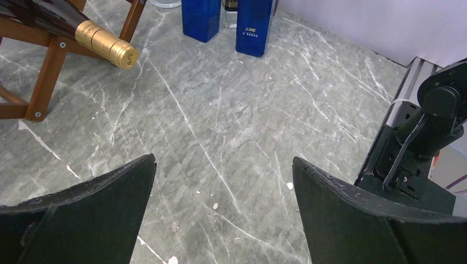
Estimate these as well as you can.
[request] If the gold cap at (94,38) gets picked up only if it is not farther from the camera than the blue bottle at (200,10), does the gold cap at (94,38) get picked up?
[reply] yes
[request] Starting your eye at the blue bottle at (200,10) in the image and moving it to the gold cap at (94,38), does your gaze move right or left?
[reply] left
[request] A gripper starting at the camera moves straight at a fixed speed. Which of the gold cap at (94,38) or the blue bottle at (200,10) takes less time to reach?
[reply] the gold cap
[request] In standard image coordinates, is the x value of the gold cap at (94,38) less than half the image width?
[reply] yes
